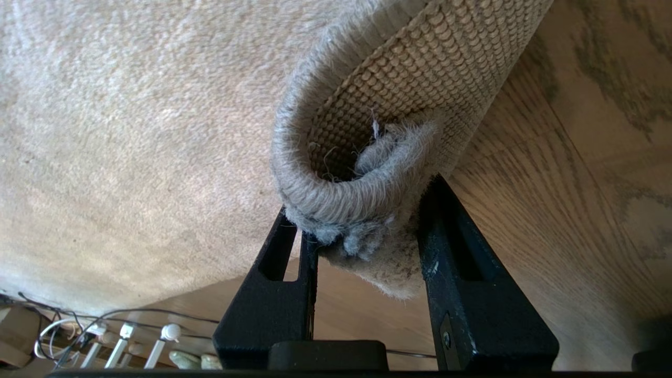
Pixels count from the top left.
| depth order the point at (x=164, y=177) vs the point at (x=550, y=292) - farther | point at (x=550, y=292) |
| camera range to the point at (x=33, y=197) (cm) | 43.2 |
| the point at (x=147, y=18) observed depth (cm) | 20.1 |
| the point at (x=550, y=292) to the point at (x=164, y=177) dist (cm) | 46.0 |
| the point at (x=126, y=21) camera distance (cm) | 20.6 |
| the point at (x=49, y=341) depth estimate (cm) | 119.1 |
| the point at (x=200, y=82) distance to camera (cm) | 23.2 |
